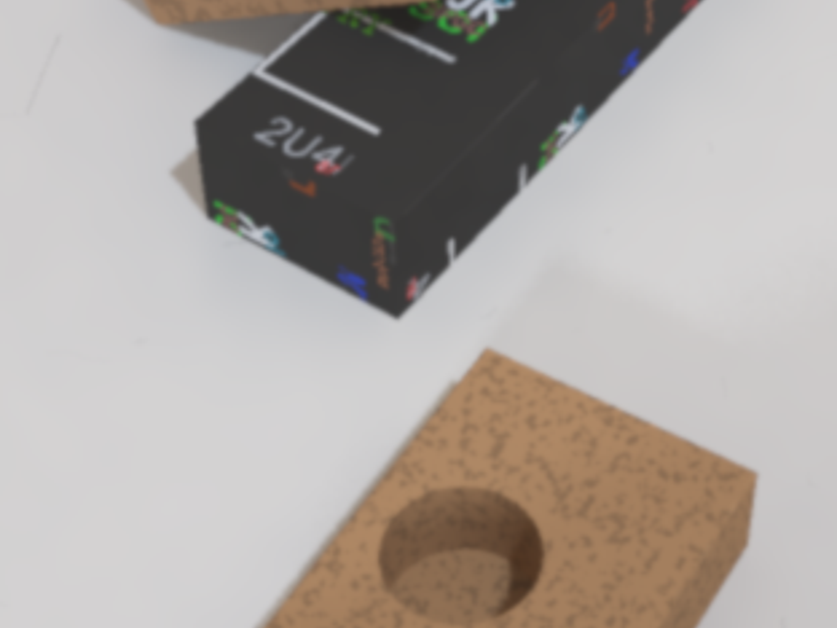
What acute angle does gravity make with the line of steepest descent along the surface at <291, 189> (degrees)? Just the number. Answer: 1
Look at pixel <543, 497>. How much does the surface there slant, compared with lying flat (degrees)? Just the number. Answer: 0
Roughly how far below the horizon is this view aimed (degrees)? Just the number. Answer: 49
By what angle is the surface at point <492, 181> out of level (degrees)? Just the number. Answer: 90
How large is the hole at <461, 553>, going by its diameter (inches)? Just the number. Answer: 1
